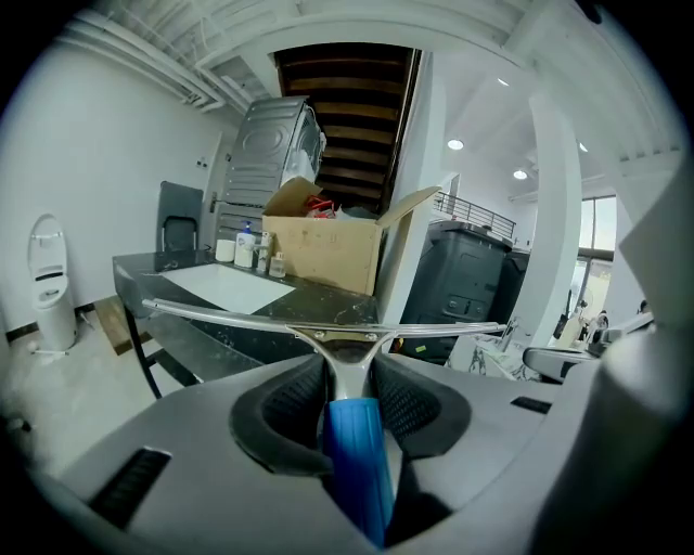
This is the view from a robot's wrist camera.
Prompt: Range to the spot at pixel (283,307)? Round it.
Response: I'd estimate 42 cm.

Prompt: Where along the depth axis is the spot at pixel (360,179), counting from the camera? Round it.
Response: About 215 cm from the camera.

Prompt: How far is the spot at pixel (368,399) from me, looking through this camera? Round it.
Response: It's roughly 9 cm from the lens.

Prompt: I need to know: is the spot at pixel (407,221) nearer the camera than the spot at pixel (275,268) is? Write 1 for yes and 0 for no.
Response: 0

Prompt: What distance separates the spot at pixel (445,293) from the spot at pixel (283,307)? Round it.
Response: About 96 cm, straight-line.

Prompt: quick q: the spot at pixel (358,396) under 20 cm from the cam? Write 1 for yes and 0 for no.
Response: 1

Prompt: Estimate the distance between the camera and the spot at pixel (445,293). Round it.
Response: The depth is 95 cm.

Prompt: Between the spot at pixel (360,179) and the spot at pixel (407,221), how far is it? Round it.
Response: The distance is about 166 cm.

